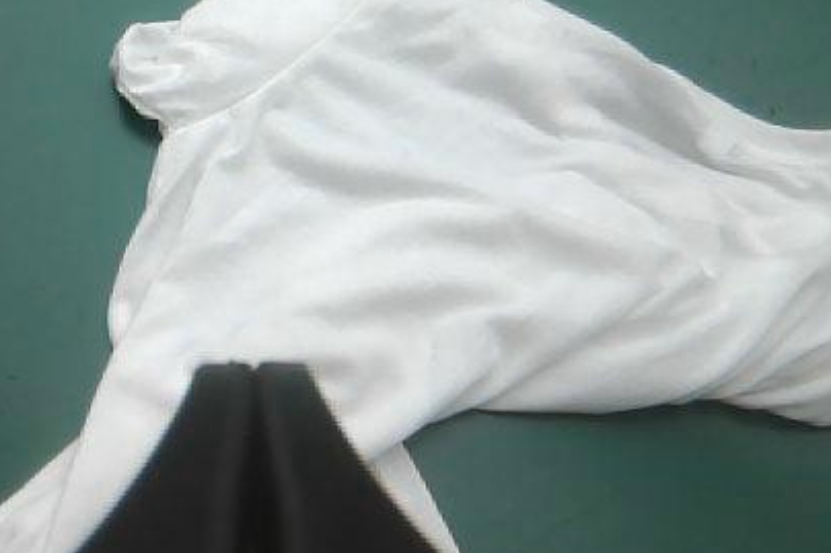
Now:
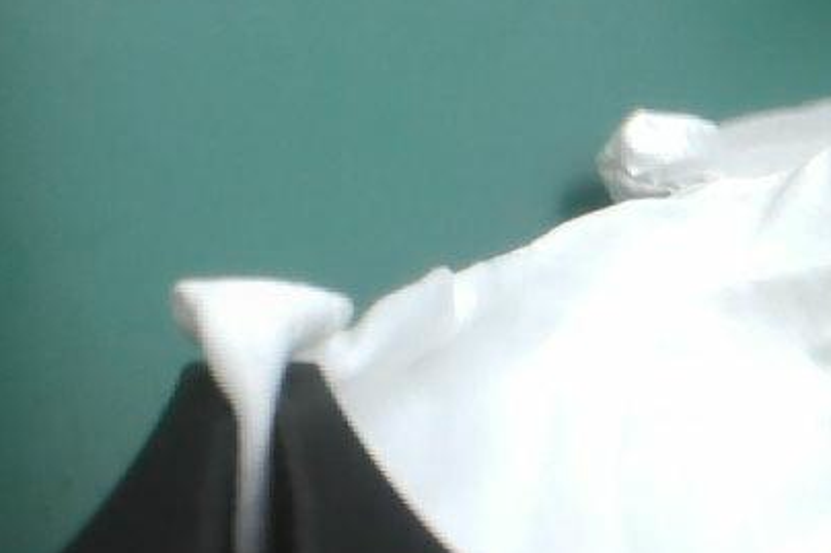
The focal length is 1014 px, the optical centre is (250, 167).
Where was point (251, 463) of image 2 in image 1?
moved
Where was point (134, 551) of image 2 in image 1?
on the gripper
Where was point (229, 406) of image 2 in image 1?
on the gripper
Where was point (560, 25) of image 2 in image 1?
out of view
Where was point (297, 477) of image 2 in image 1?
on the gripper
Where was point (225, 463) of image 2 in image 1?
on the gripper
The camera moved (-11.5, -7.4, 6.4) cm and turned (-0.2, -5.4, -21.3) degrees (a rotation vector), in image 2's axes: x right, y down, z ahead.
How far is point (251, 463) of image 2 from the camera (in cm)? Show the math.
In image 1: it moved, so can't triangulate
Estimated depth ≈ 10.6 cm
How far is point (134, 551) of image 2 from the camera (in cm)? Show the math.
In image 1: it moves with the camera, so can't triangulate
Estimated depth ≈ 7.7 cm
